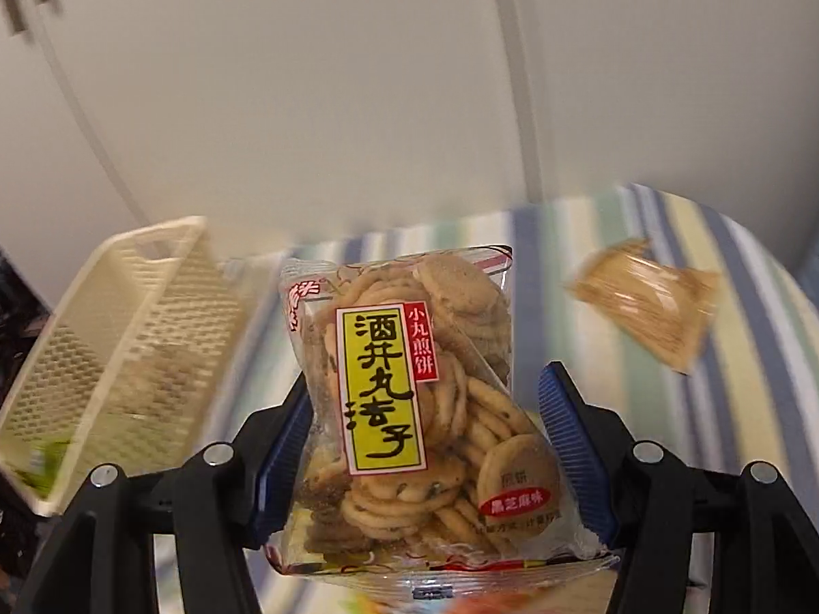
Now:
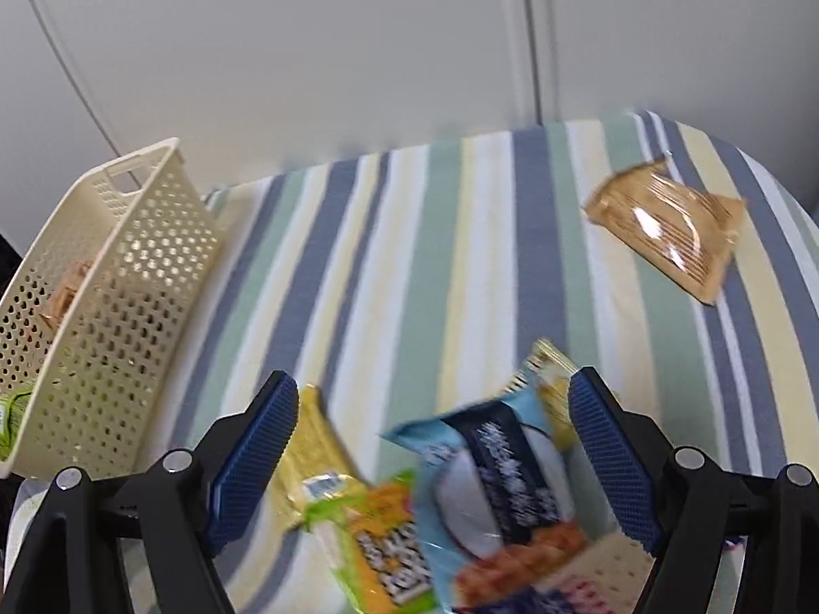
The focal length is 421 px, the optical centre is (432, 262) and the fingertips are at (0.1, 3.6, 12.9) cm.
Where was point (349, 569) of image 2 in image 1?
[357, 603]
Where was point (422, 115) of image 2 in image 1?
[421, 194]
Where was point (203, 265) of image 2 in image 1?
[227, 333]
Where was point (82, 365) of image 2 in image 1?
[116, 419]
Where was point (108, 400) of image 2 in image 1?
[141, 452]
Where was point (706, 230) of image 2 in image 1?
[680, 305]
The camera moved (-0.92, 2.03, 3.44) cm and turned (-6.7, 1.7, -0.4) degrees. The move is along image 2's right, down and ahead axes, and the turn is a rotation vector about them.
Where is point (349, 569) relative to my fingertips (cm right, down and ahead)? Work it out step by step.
Match in image 1: (357, 603)
Lens distortion: too large to triangulate
Estimated depth: about 14.2 cm
Right of the camera: about -3.5 cm
Down from the camera: about 13.1 cm
From the fingertips = (right, down, depth) - fingertips = (-3.5, 13.1, 14.2) - (0.1, 3.6, 12.9) = (-3.6, 9.5, 1.3) cm
Would closing now pinch that exact spot? no
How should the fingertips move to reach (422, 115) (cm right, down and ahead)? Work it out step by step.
Match in image 1: (421, 194)
Lens distortion: too large to triangulate
Estimated depth: about 34.4 cm
Right of the camera: about -0.8 cm
Down from the camera: about -12.5 cm
From the fingertips = (right, down, depth) - fingertips = (-0.8, -12.5, 34.4) - (0.1, 3.6, 12.9) = (-0.9, -16.1, 21.5) cm
Would closing now pinch that exact spot? no
